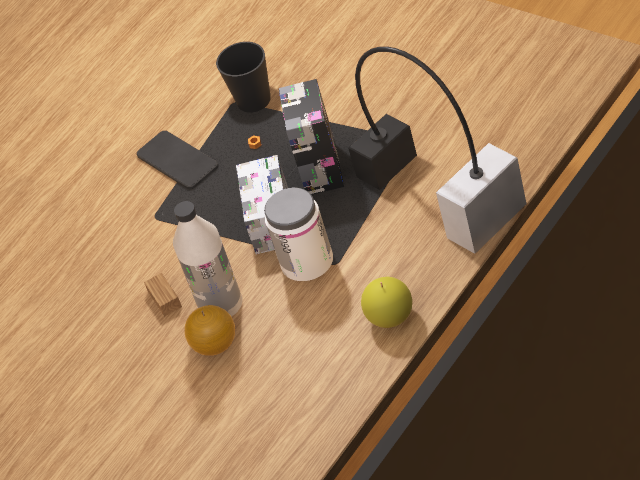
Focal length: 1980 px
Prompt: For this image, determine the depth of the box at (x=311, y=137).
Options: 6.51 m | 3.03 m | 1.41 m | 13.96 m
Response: 3.03 m

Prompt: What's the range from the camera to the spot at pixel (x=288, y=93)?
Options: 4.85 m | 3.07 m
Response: 3.07 m

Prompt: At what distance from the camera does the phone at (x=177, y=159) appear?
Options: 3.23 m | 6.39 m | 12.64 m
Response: 3.23 m

